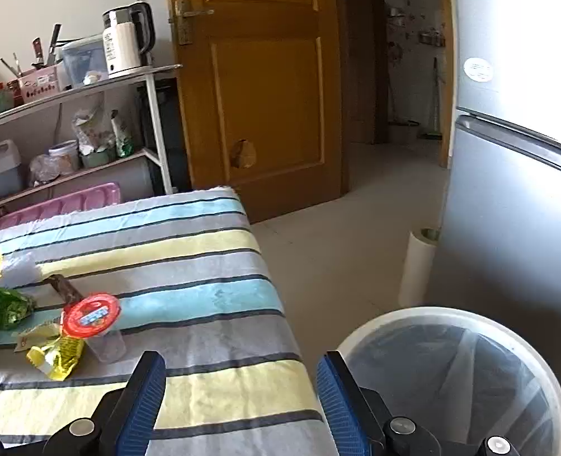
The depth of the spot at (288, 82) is 138 centimetres.
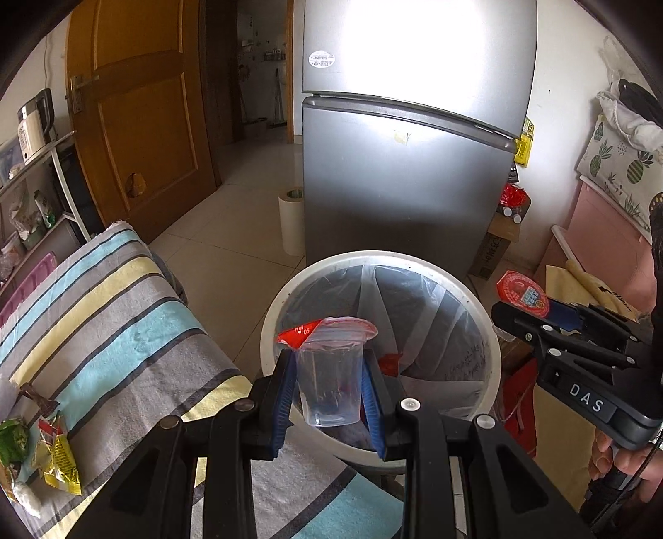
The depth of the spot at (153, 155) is 90 centimetres.
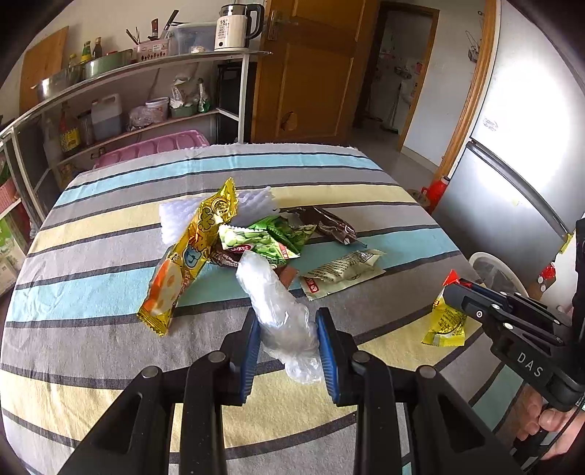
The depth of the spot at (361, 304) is 17 centimetres.
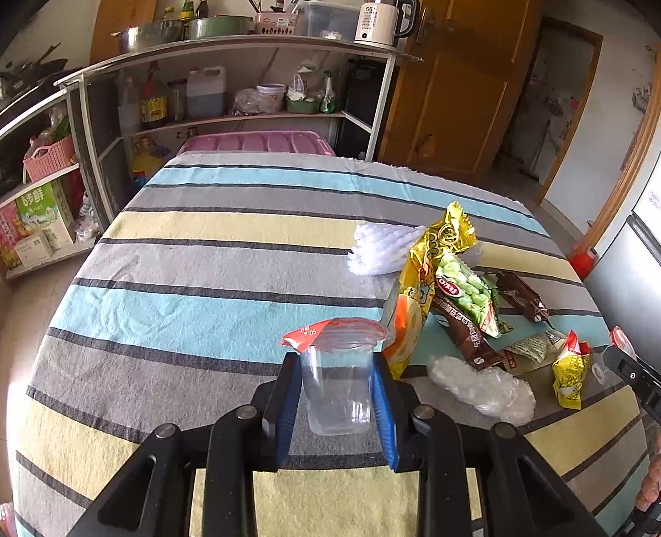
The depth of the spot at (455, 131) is 114 centimetres.
